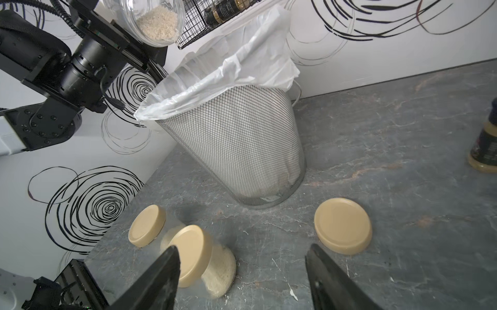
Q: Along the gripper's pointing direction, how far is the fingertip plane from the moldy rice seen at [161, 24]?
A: 9.6 in
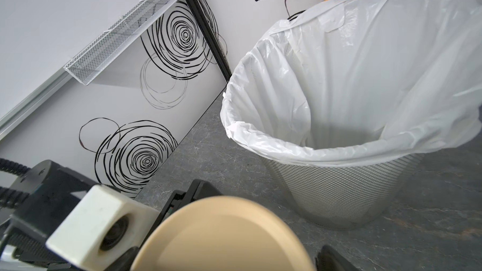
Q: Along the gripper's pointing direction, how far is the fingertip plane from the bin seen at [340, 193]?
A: 4.5 in
